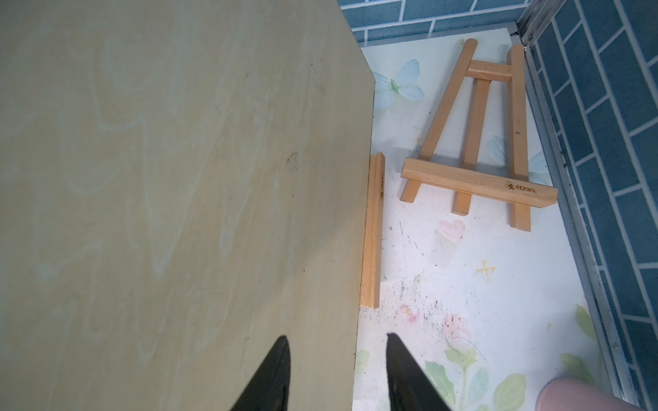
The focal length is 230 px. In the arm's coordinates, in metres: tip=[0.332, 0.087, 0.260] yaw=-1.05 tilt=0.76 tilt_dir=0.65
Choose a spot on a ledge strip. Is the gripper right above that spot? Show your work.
Ledge strip: at (371, 231)
Going straight down, the gripper lands at: (351, 307)
Gap right in the image ≈ 0.027 m
Gap up in the image ≈ 0.087 m
Image right, in the arm's axes = (cos(yaw), sin(yaw)) = (cos(-1.05), sin(-1.05)) = (0.498, -0.867)
Image up, in the arm's axes = (-sin(yaw), cos(yaw)) = (0.867, 0.498)
Move = gap right × image right + gap up × image up = 0.027 × (0.498, -0.867) + 0.087 × (0.867, 0.498) = (0.089, 0.020) m
Goal = tip + move = (0.332, 0.087) + (0.089, 0.020) = (0.421, 0.107) m
Distance to move = √(0.089² + 0.020²) = 0.091 m
Lined up (within 0.02 m)? 0.091 ≥ 0.02, so no
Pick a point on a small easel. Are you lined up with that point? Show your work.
Small easel: at (477, 142)
Going straight down, the gripper lands at: (351, 307)
Gap right in the image ≈ 0.197 m
Gap up in the image ≈ 0.226 m
Image right, in the arm's axes = (cos(yaw), sin(yaw)) = (cos(-1.05), sin(-1.05)) = (0.498, -0.867)
Image up, in the arm's axes = (-sin(yaw), cos(yaw)) = (0.867, 0.498)
Move = gap right × image right + gap up × image up = 0.197 × (0.498, -0.867) + 0.226 × (0.867, 0.498) = (0.294, -0.058) m
Goal = tip + move = (0.332, 0.087) + (0.294, -0.058) = (0.626, 0.029) m
Distance to move = √(0.294² + (-0.058)²) = 0.300 m
Lined up (within 0.02 m)? 0.300 ≥ 0.02, so no
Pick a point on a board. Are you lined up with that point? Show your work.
Board: at (178, 178)
Going straight down, the gripper lands at: (351, 307)
Gap right in the image ≈ -0.075 m
Gap up in the image ≈ 0.067 m
Image right, in the arm's axes = (cos(yaw), sin(yaw)) = (cos(-1.05), sin(-1.05)) = (0.498, -0.867)
Image up, in the arm's axes = (-sin(yaw), cos(yaw)) = (0.867, 0.498)
Move = gap right × image right + gap up × image up = -0.075 × (0.498, -0.867) + 0.067 × (0.867, 0.498) = (0.021, 0.098) m
Goal = tip + move = (0.332, 0.087) + (0.021, 0.098) = (0.353, 0.185) m
Distance to move = √(0.021² + 0.098²) = 0.100 m
Lined up (within 0.02 m)? 0.100 ≥ 0.02, so no
